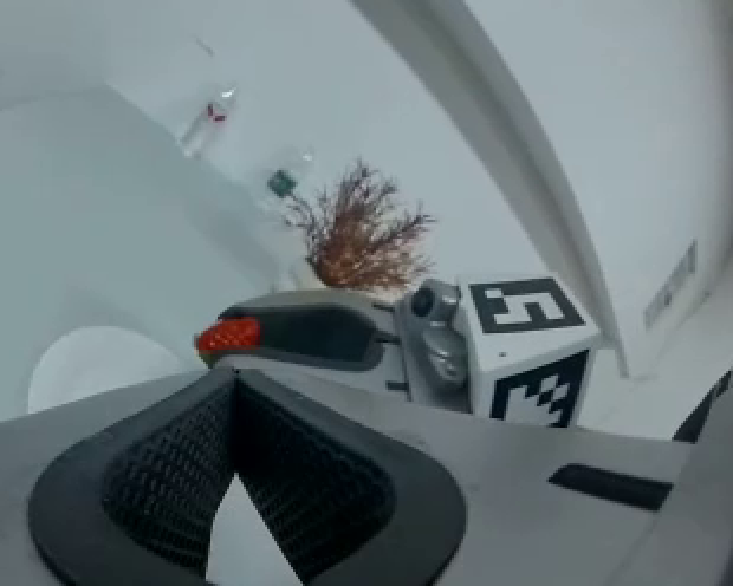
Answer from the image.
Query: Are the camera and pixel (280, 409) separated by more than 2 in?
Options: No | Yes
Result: Yes
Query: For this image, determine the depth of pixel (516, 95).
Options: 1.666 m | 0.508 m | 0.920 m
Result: 0.920 m
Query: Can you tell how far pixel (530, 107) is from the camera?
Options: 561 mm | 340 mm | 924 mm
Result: 924 mm
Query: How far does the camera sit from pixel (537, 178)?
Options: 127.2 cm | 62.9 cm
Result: 127.2 cm
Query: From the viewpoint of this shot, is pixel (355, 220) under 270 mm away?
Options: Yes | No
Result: No
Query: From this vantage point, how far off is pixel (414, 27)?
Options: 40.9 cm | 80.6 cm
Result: 80.6 cm
